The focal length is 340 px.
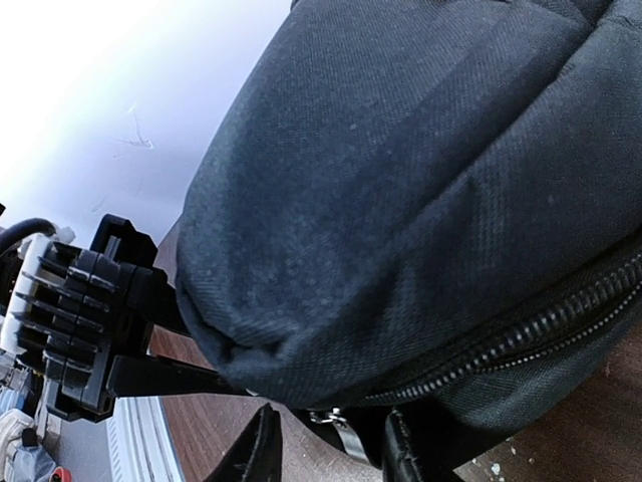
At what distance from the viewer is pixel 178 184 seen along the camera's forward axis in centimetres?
63.9

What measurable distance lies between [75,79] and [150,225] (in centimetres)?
33.6

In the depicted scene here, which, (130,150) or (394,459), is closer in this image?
(394,459)

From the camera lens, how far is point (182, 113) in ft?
1.988

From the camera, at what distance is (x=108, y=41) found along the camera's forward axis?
48.4cm

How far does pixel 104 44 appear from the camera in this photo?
48.2 cm

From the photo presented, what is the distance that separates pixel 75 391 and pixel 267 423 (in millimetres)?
96

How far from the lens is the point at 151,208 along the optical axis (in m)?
0.622

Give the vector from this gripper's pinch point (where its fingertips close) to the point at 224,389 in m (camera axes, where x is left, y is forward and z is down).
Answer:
(0.050, 0.054, 0.017)

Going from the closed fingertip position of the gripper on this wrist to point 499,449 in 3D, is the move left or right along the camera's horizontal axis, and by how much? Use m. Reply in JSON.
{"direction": "right", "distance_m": 0.077}

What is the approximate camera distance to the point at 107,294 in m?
0.122

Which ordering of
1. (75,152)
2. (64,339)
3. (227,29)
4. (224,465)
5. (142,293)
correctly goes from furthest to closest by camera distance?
(227,29), (75,152), (142,293), (64,339), (224,465)

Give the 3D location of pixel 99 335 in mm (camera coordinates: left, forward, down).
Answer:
(96, 119, 41)

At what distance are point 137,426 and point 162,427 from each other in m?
0.059

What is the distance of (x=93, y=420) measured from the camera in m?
0.118

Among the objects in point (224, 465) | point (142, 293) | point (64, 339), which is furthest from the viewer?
point (142, 293)

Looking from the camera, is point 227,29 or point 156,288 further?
point 227,29

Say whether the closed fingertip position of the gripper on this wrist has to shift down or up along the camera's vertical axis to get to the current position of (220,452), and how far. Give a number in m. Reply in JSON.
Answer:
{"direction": "down", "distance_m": 0.110}

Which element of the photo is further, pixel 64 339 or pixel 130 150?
pixel 130 150

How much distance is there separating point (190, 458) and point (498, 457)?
9.56 inches

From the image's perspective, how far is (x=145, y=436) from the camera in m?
0.285

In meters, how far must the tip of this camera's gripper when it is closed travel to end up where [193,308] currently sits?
0.052

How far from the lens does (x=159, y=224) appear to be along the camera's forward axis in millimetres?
638

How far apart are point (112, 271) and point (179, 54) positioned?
61.9cm

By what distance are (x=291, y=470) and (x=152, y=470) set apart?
0.183m

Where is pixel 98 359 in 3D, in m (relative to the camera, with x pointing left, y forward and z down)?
(0.097, 0.117, 0.052)

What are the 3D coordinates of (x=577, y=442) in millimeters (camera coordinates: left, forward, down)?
(-107, 99, 86)
